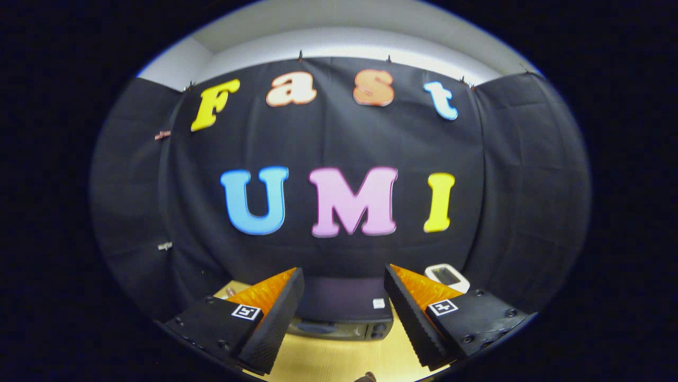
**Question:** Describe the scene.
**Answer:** A fisheye view shows a black cloth backdrop with colorful letters on it, spelling "Fast" above "UMI". Two black and orange gripper fingers reach in from the bottom, with a dark boxy appliance between them on a light wooden surface.

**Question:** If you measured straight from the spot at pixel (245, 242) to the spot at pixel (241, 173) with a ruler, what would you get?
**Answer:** 14.0 in

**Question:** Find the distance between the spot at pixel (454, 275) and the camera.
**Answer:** 17.7 in

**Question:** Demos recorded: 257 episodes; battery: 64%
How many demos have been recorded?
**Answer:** 257 episodes have been recorded.

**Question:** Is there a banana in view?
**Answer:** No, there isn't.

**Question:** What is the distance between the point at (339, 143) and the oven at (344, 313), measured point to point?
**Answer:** 26.9 in

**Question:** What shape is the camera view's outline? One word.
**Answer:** Oval

